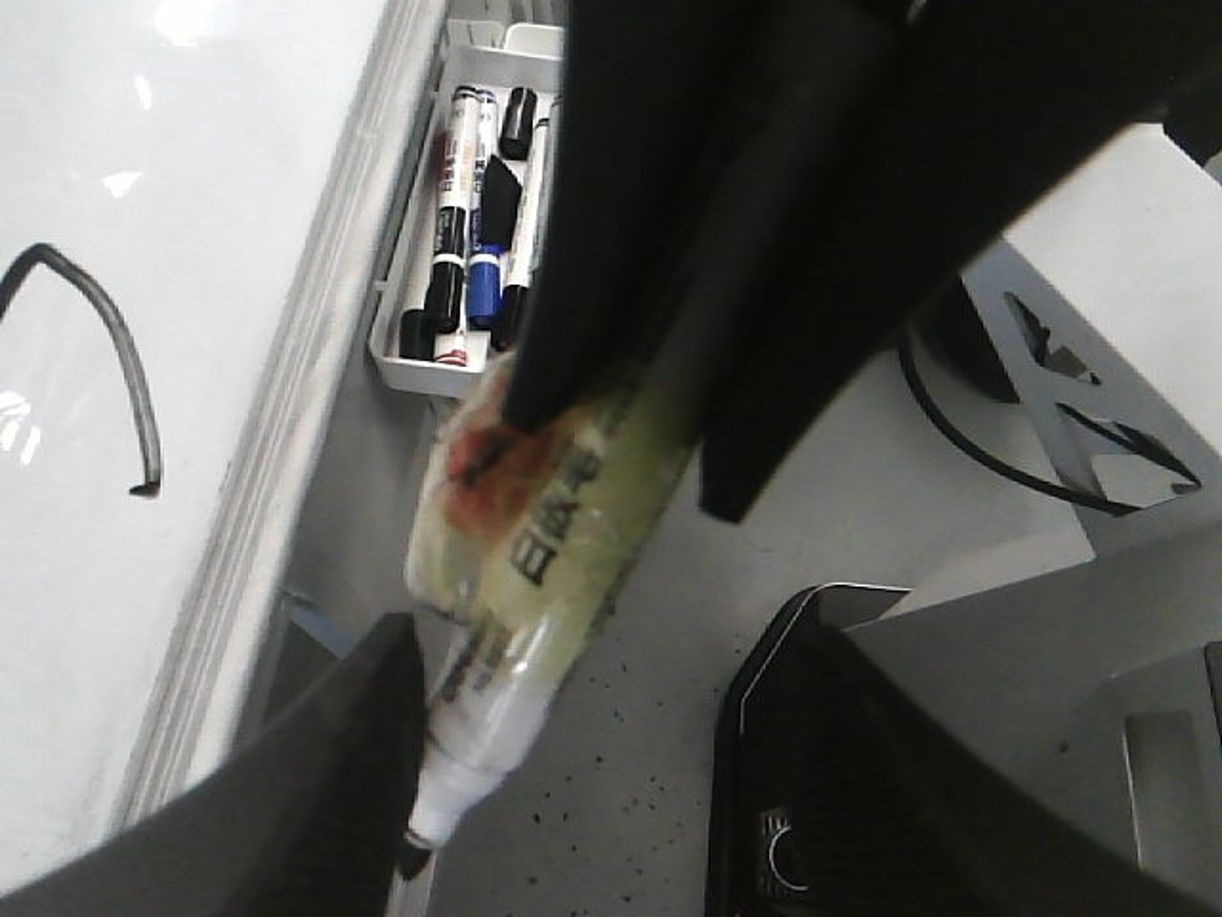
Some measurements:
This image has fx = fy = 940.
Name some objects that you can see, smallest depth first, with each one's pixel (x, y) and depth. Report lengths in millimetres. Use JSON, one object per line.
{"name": "whiteboard", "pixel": [178, 151], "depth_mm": 239}
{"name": "white plastic tray", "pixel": [405, 285], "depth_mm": 440}

